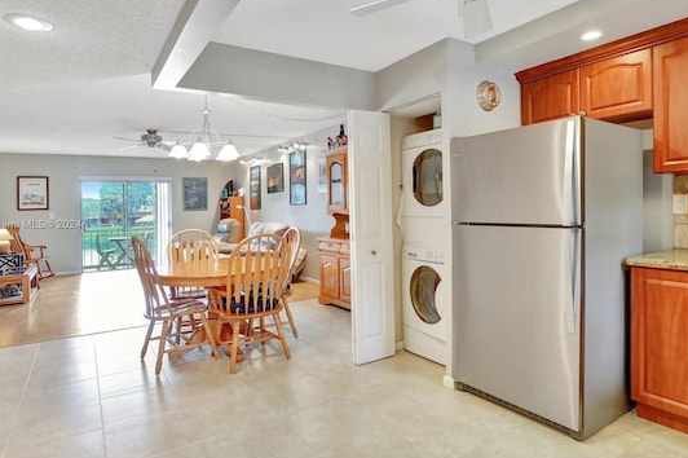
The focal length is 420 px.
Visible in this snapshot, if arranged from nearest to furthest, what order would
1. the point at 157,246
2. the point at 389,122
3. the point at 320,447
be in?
the point at 320,447 → the point at 389,122 → the point at 157,246

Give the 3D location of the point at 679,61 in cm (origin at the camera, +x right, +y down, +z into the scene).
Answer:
(185, -92, 236)

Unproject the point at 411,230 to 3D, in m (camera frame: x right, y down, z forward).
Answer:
(0.54, 0.01, 3.39)

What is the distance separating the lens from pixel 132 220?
27.9ft

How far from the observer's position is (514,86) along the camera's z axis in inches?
122

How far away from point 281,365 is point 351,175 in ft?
5.16

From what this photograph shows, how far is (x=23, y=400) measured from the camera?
2664 millimetres

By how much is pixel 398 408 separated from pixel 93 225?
7778mm

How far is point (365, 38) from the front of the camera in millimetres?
2698

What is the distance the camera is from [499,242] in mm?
2495

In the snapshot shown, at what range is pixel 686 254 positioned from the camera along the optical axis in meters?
2.52

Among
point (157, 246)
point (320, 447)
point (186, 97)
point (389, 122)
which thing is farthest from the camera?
point (157, 246)

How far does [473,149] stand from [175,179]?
7.56 meters

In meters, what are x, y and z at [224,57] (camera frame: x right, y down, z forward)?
(-0.79, -1.13, 2.72)

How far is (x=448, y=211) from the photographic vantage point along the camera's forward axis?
2.82 metres

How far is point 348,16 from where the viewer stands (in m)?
2.38

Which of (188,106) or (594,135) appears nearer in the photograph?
(594,135)

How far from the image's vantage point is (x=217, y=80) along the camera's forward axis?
2700mm

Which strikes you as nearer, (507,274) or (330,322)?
(507,274)

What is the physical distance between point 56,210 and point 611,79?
8.80m

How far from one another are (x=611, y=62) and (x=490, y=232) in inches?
51.0

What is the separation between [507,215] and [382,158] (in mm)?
1188
